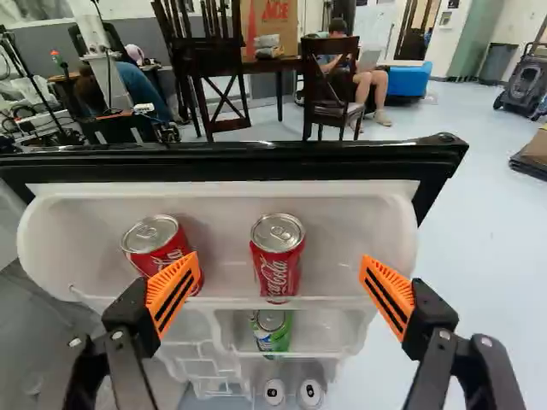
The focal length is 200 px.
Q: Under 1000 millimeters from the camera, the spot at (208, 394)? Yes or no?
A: Yes.
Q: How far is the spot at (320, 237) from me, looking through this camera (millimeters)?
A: The camera is 244 millimeters from the spot at (320, 237).
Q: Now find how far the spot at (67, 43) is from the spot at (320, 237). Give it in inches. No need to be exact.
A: I'd say 142 inches.
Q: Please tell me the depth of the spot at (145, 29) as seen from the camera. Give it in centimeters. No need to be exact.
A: Around 235 centimeters.
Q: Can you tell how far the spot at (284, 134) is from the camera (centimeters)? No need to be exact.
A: That's 246 centimeters.
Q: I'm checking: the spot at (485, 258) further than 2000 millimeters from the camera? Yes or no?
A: No.
